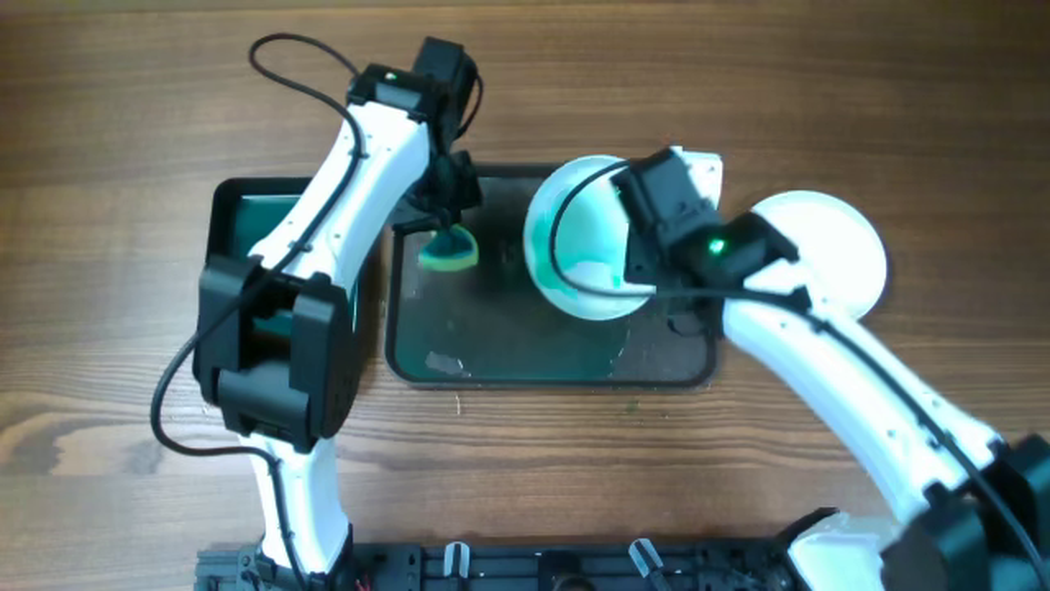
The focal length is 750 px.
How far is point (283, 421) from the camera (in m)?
0.51
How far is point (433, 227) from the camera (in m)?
0.80
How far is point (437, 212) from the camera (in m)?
0.78
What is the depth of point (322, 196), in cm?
52.9
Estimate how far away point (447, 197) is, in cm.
76.0
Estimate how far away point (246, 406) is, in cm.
51.3
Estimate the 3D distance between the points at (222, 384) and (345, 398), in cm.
8.3
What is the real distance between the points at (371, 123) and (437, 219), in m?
0.21
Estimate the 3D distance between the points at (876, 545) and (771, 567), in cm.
19.1
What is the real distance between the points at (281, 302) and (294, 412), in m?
0.08
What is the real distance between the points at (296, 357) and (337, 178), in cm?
13.7
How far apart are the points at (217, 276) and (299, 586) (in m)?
0.35
